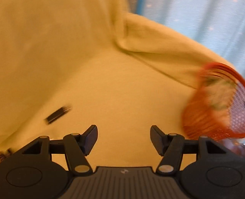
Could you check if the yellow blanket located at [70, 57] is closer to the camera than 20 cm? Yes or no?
No
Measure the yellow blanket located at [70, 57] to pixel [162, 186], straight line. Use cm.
42 cm
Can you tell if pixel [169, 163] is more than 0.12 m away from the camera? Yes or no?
No
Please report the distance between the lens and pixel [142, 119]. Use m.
0.41 m
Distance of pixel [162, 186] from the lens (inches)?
2 in
